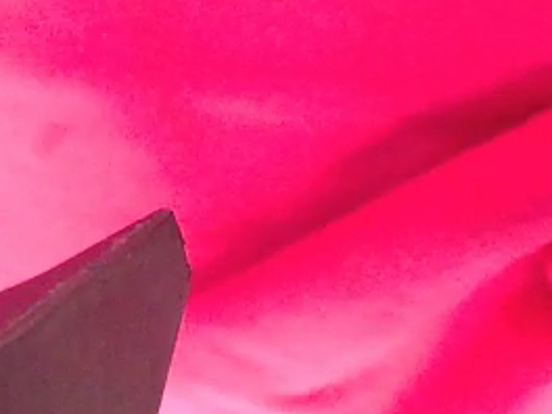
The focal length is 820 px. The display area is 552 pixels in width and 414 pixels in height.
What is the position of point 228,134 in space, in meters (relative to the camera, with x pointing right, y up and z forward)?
(-0.008, 0.014, 0.156)

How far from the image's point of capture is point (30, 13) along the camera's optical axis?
157 mm

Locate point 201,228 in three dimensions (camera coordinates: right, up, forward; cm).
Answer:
(-1.4, -0.4, 16.7)

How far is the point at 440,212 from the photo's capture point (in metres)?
0.145

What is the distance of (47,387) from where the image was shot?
0.103 metres

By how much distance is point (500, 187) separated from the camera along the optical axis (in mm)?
139

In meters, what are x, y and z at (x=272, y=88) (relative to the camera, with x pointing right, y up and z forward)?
(0.000, 0.022, 0.150)

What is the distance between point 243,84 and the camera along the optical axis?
152 mm

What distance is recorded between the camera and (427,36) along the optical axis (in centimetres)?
13.9

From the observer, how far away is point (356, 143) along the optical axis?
0.151 metres

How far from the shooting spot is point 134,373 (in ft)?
0.429

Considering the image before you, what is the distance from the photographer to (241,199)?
0.161 metres
